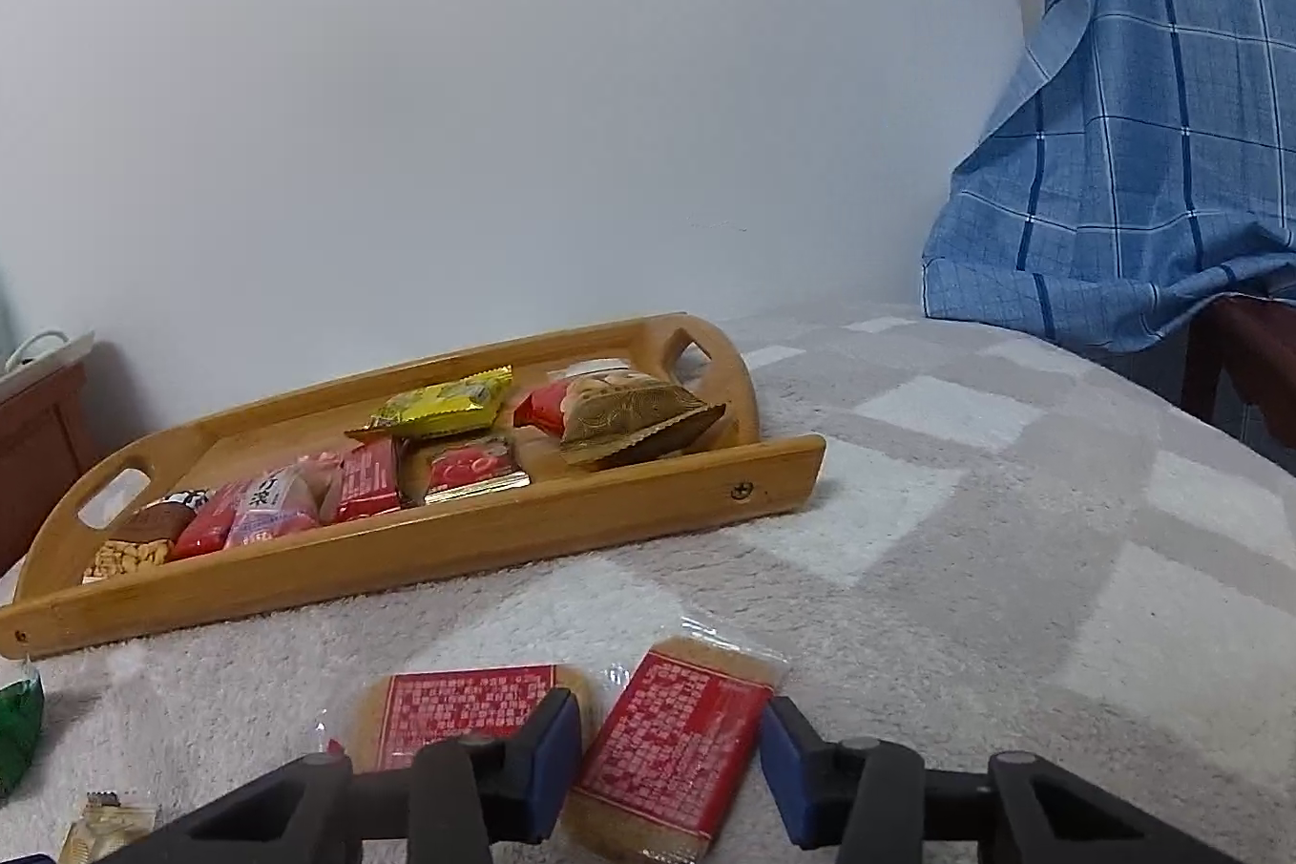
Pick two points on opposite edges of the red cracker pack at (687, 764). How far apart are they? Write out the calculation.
Real span ~ 3.2 cm
Opposite edges: (602, 724), (738, 789)
Apparent span = sqrt((738 - 602)**2 + (789 - 724)**2) = 151 px
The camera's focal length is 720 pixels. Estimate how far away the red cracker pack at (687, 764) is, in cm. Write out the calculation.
Depth = focal length * real span / apparent span = 720 * 3.2 / 151 = 15.3 cm
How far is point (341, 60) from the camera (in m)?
0.498
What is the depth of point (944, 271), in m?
0.548
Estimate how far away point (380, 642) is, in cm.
21.6
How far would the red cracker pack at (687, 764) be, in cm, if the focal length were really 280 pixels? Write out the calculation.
Depth = focal length * real span / apparent span = 280 * 3.2 / 151 = 5.9 cm
